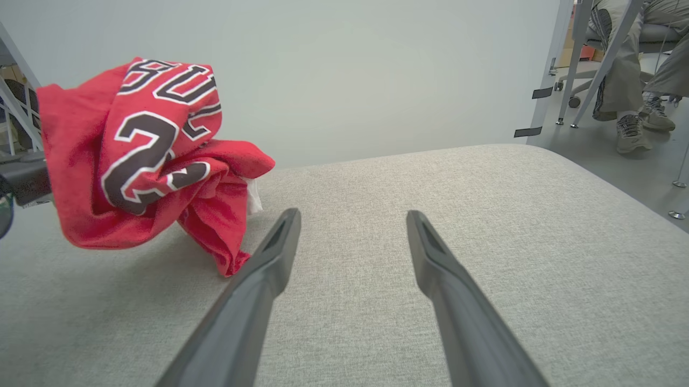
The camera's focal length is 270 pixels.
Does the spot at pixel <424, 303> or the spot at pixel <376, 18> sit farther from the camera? It's the spot at pixel <376, 18>.
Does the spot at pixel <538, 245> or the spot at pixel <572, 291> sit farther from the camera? It's the spot at pixel <538, 245>.
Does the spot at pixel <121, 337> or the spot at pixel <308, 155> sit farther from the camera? It's the spot at pixel <308, 155>.
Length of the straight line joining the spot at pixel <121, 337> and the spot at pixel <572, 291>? Just about 368 mm.
